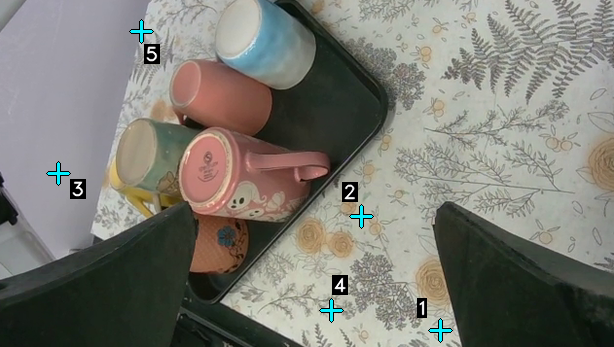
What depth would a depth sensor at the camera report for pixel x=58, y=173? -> 29.3 in
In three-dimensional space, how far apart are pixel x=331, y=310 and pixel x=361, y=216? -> 4.0 in
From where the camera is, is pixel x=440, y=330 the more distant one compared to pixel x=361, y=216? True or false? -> false
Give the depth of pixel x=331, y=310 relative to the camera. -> 17.2 in
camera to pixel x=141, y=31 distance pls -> 32.3 in
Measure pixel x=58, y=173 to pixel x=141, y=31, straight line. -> 12.2 in
